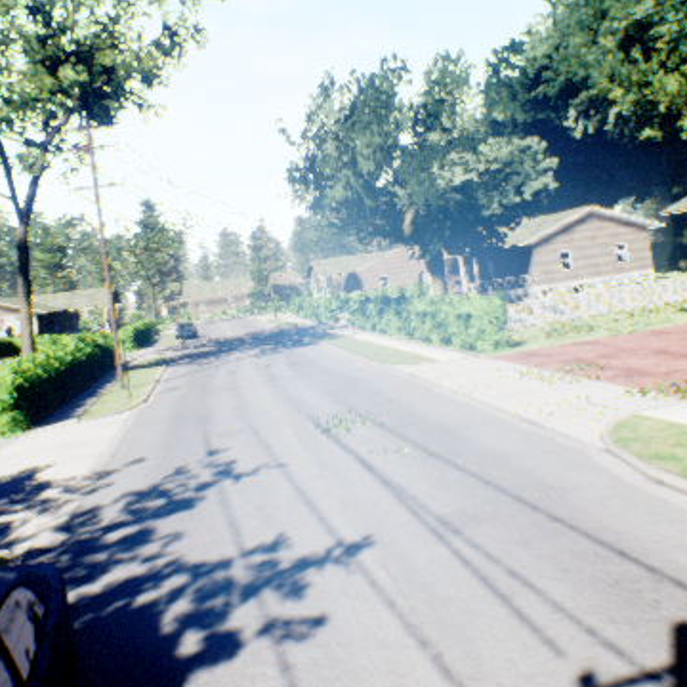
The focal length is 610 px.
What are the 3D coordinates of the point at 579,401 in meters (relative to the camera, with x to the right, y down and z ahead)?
(5.31, 1.24, 14.19)

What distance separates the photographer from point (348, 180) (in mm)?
27783

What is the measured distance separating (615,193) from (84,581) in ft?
251

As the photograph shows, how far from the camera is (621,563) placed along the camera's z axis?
7.12 m

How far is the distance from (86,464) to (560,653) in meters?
11.8

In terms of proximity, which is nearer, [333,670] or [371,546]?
[333,670]

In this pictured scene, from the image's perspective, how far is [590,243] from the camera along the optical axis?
158ft

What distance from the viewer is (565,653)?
5.74 m

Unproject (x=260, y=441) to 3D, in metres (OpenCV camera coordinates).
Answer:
(-1.96, 2.23, 14.66)

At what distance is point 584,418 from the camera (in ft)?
42.0

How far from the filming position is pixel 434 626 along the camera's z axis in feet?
21.0

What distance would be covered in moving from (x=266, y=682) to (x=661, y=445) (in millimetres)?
7599

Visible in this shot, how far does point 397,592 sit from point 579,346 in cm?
1747

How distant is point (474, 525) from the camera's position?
28.1 ft

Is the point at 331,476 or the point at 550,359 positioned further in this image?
the point at 550,359

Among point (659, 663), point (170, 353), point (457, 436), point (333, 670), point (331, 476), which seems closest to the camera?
point (659, 663)

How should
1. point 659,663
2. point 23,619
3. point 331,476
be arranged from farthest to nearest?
point 331,476, point 659,663, point 23,619

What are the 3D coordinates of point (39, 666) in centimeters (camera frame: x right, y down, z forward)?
(-220, 229, 464)

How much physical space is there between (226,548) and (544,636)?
452 cm

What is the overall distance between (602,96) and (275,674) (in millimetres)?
58548

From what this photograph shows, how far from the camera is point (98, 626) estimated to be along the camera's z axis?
286 inches

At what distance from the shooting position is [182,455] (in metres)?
14.4

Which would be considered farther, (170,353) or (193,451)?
(170,353)
